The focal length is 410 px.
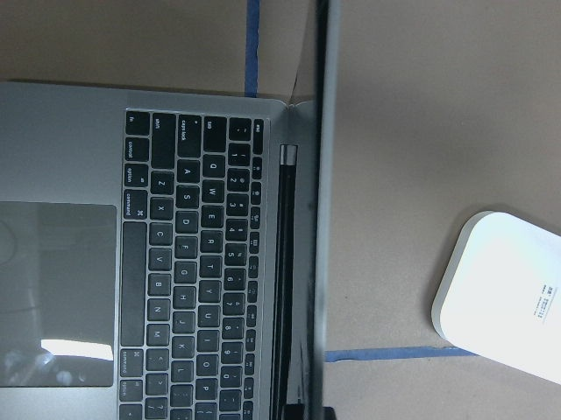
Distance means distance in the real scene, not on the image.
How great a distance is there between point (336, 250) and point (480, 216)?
0.126m

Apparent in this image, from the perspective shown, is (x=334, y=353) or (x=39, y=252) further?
(x=334, y=353)

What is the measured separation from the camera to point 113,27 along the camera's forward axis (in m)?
0.296

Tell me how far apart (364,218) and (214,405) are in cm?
18.9

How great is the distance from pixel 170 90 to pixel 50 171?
104mm

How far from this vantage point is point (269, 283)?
1.047ft

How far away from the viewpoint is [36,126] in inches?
11.40

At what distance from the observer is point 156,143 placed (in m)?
0.299

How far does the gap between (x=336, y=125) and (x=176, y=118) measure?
0.406ft

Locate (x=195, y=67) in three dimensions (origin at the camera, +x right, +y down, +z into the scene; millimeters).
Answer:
(-64, -109, 306)

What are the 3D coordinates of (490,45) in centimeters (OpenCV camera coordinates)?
(17.6, -14.0, 34.2)

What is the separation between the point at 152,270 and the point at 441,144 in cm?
25.4

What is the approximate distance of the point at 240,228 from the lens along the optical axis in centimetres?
31.1

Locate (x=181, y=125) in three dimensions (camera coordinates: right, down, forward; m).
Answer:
(-0.074, -0.064, 0.301)

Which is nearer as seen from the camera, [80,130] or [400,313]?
[80,130]

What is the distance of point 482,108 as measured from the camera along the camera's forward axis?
0.344 m

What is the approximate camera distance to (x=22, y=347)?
295 mm

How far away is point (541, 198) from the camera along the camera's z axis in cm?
35.7

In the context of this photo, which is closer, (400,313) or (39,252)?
(39,252)

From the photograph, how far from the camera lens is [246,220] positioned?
0.313m

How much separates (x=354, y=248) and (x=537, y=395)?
22.4 centimetres
